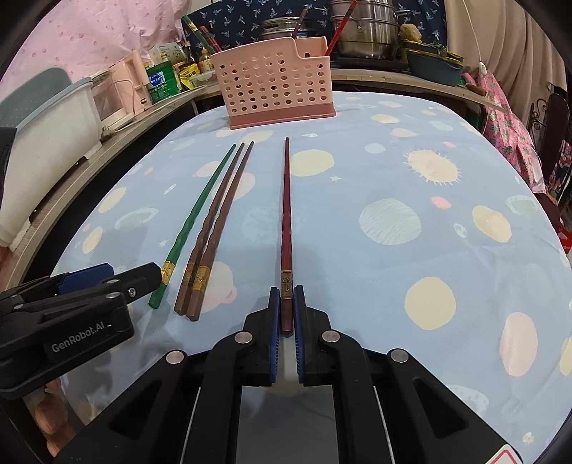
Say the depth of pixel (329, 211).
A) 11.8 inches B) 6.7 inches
B)
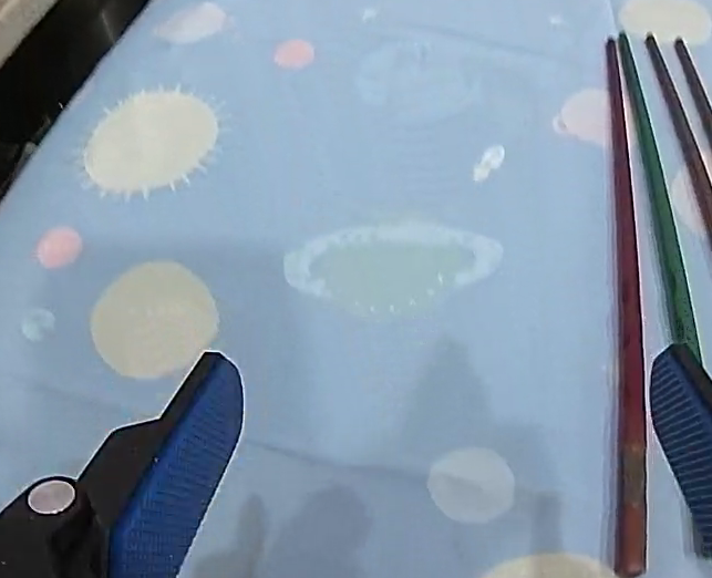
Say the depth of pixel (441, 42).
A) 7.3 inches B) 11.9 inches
B)
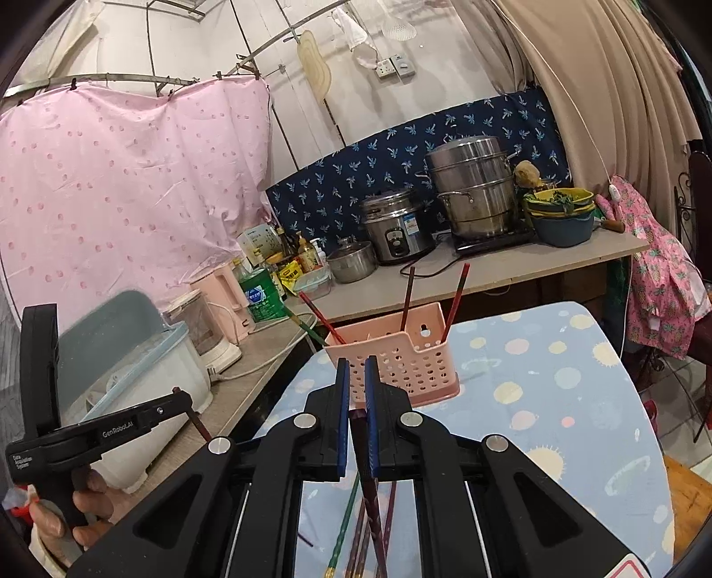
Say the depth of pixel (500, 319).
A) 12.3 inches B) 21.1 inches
B)
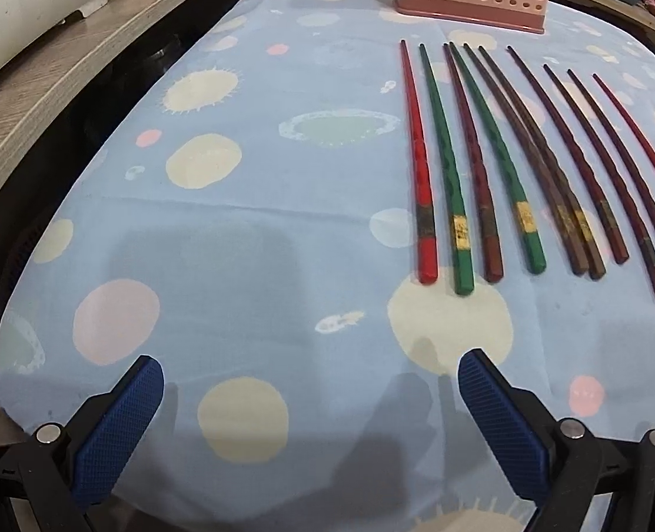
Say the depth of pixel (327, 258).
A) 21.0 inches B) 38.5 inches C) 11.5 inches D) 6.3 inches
D)
